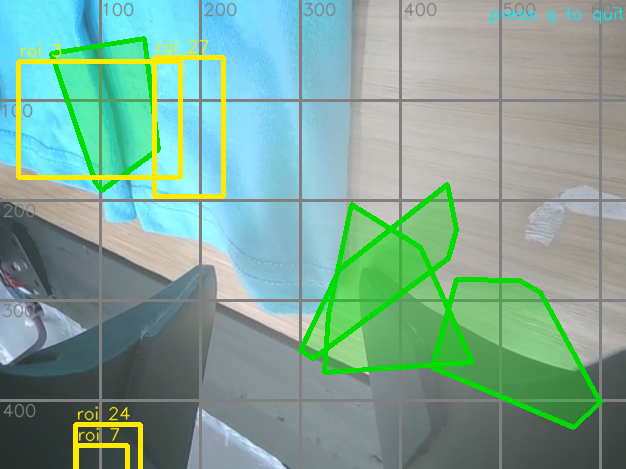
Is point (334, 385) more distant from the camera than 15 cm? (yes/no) Yes.
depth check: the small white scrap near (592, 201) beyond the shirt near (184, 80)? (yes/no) No.
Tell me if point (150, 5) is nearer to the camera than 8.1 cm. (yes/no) No.
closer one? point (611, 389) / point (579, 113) point (611, 389)
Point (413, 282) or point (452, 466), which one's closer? point (452, 466)
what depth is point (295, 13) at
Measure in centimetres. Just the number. 10.4
